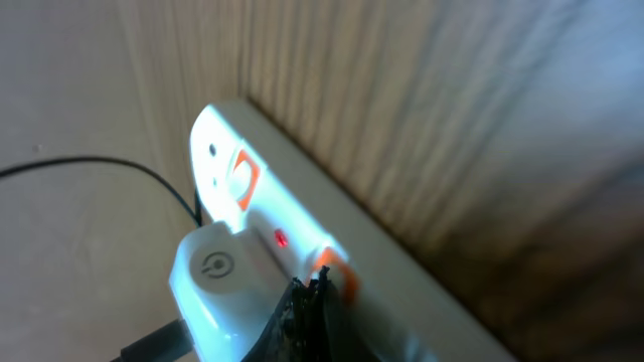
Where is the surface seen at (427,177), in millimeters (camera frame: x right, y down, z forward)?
(29, 0, 86)

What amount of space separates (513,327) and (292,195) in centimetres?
7.2

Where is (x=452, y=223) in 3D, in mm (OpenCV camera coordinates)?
(35, 12, 85)

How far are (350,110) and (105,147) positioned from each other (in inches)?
16.25

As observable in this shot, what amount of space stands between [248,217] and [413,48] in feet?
0.28

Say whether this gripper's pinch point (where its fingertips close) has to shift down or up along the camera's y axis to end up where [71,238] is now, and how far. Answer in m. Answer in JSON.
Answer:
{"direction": "down", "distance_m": 0.051}

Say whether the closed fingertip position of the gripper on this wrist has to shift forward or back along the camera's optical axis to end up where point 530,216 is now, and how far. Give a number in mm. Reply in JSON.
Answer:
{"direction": "back", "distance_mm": 26}

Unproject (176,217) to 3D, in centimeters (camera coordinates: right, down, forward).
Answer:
(-18.6, 5.0, 42.6)

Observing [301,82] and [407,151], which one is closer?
[407,151]

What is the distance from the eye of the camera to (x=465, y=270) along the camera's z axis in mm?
86

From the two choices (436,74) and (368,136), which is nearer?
(436,74)

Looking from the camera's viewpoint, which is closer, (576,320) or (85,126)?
(576,320)

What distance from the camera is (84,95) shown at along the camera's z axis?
1.159 feet

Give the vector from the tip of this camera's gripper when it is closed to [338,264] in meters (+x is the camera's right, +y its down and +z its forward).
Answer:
(0.006, -0.009, 0.002)

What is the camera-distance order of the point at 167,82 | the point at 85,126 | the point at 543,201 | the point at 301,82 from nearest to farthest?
the point at 543,201 < the point at 301,82 < the point at 167,82 < the point at 85,126

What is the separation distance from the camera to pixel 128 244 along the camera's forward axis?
53.7 centimetres

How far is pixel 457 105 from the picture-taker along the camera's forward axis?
0.07 meters

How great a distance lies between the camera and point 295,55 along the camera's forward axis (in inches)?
4.52

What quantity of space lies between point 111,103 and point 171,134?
5.55 inches

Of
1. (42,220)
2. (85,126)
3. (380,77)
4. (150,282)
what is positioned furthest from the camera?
(150,282)

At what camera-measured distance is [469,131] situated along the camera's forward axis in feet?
0.24

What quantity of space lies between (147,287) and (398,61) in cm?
70.6

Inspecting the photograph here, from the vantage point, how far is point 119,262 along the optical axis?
0.55 metres

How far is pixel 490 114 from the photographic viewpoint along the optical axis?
6.8cm

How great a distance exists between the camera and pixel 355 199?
114mm

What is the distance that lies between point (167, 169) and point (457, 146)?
35.5 centimetres

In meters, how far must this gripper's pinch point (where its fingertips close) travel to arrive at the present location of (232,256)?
0.03
